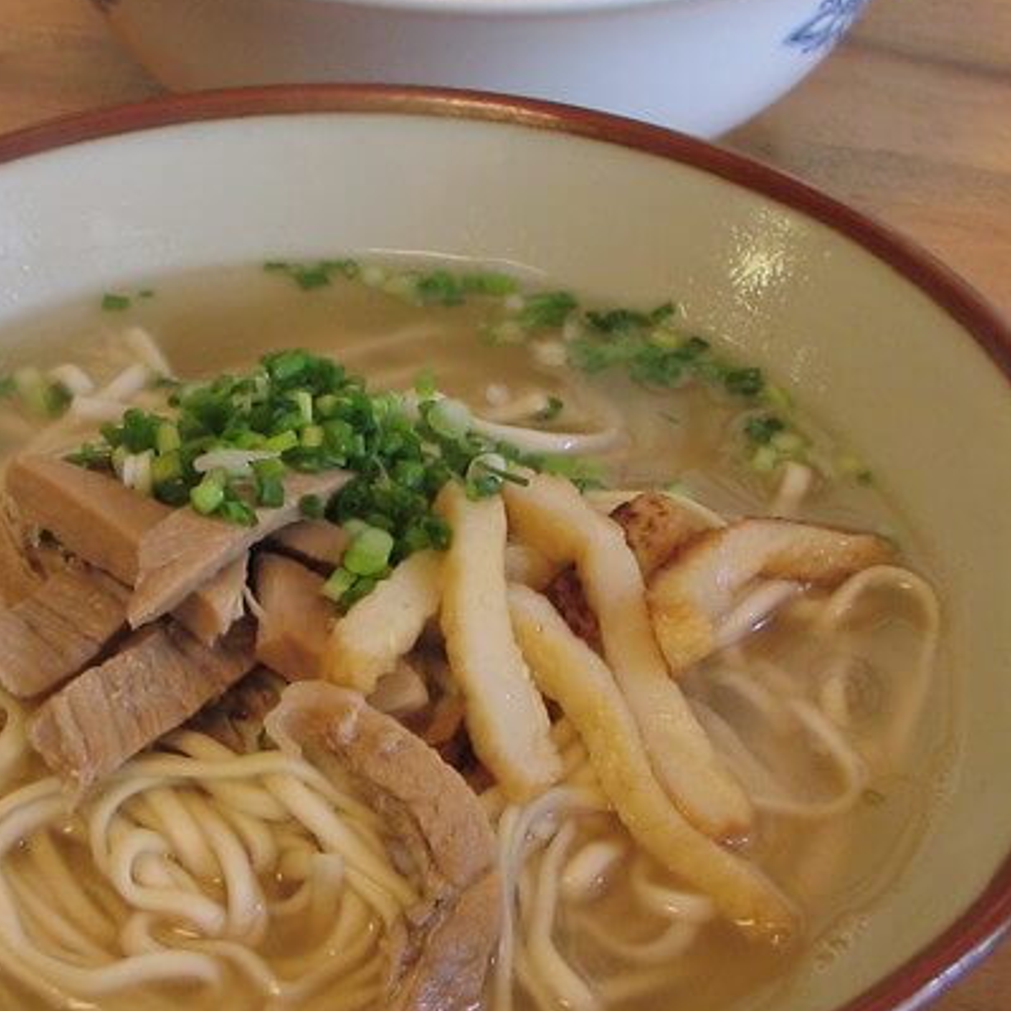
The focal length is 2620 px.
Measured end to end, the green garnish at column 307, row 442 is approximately 6.9 cm.
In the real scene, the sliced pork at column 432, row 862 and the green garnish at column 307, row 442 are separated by 6.0 cm, point to point.
